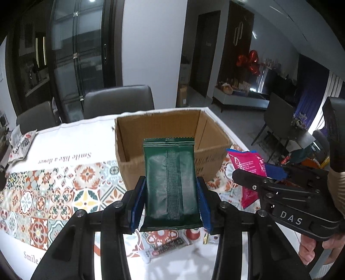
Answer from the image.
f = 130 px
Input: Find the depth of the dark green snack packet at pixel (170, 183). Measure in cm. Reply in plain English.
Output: 11.0 cm from the camera.
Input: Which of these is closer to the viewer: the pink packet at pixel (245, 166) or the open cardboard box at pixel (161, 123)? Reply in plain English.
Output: That would be the pink packet.
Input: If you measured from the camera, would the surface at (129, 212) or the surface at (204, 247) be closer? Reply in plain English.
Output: It's the surface at (129, 212).
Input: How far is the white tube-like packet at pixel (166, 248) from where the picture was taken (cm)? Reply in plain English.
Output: Approximately 21.4 cm.
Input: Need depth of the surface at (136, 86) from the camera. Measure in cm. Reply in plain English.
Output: Approximately 62.4 cm.
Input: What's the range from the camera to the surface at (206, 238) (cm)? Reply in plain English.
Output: Looks like 24.3 cm.
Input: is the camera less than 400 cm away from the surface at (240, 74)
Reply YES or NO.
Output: YES
